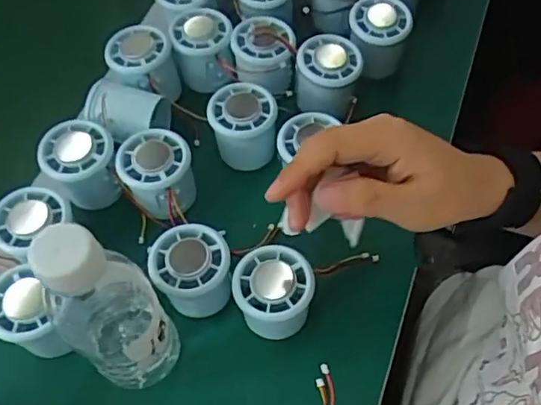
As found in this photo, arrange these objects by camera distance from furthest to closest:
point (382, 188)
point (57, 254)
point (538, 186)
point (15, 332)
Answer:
point (15, 332) > point (538, 186) > point (382, 188) > point (57, 254)

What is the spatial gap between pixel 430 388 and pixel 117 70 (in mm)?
387

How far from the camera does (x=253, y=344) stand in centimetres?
42.4

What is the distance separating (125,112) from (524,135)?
68.3 cm

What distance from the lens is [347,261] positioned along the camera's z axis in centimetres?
44.2

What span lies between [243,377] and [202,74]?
0.280 metres

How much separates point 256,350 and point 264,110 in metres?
0.195

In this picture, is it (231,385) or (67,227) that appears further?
(231,385)

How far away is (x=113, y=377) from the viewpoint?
0.398m

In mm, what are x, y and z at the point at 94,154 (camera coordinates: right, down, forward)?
(-137, -37, 455)

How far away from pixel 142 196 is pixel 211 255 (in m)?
0.090

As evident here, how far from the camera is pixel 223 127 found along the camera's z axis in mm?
467

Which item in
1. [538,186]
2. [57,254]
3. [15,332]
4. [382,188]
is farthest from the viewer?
[15,332]

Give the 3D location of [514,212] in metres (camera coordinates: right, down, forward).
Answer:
(0.157, 0.006, 0.353)

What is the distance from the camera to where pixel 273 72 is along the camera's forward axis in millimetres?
509

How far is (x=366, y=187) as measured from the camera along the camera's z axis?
0.305 metres

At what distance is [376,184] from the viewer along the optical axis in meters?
0.307

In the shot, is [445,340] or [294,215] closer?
[294,215]

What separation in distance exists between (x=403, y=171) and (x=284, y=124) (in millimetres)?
164

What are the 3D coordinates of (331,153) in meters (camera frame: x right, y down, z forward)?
(0.032, -0.026, 0.296)

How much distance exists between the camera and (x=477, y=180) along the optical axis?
0.323 meters

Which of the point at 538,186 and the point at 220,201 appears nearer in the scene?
the point at 538,186

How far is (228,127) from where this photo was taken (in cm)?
46.8
